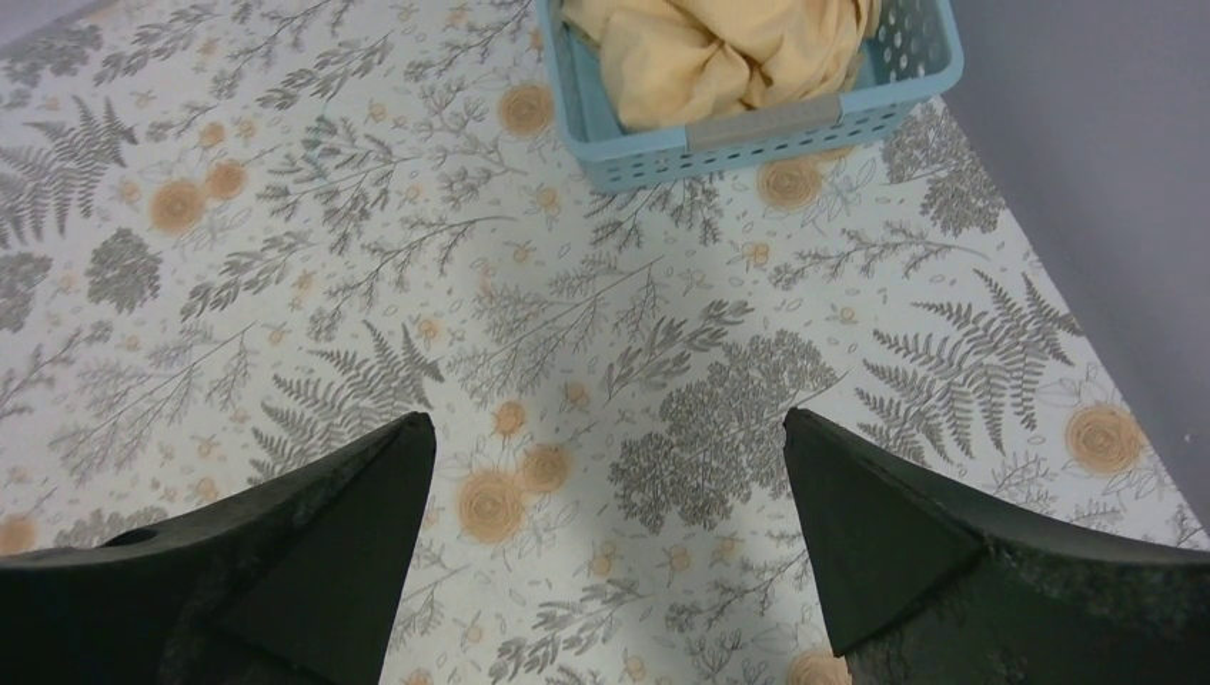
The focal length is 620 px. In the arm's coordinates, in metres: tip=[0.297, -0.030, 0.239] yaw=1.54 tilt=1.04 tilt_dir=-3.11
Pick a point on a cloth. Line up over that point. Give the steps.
Cloth: at (704, 57)
Where the gripper would land: (655, 441)
Offset right in the picture ≈ 0.035 m
Offset up in the picture ≈ 0.217 m
Picture right, in the arm's axes = (cos(yaw), sin(yaw)) = (cos(1.54), sin(1.54)) = (0.031, 1.000)
Picture up, in the arm's axes = (-sin(yaw), cos(yaw)) = (-1.000, 0.031)
Move = offset right × picture right + offset up × picture up = 0.035 × (0.031, 1.000) + 0.217 × (-1.000, 0.031) = (-0.216, 0.042) m
Goal = tip + move = (0.297, -0.030) + (-0.216, 0.042) = (0.081, 0.012) m
Distance to move = √((-0.216)² + 0.042²) = 0.220 m
Lined up before moving (within 0.02 m)? 0.220 ≥ 0.02, so no
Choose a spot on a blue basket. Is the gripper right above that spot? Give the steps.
Blue basket: at (913, 50)
Where the gripper would land: (655, 441)
Offset right in the picture ≈ 0.151 m
Offset up in the picture ≈ 0.211 m
Picture right, in the arm's axes = (cos(yaw), sin(yaw)) = (cos(1.54), sin(1.54)) = (0.031, 1.000)
Picture up, in the arm's axes = (-sin(yaw), cos(yaw)) = (-1.000, 0.031)
Move = offset right × picture right + offset up × picture up = 0.151 × (0.031, 1.000) + 0.211 × (-1.000, 0.031) = (-0.206, 0.158) m
Goal = tip + move = (0.297, -0.030) + (-0.206, 0.158) = (0.091, 0.128) m
Distance to move = √((-0.206)² + 0.158²) = 0.260 m
Lined up (within 0.02 m)? 0.260 ≥ 0.02, so no
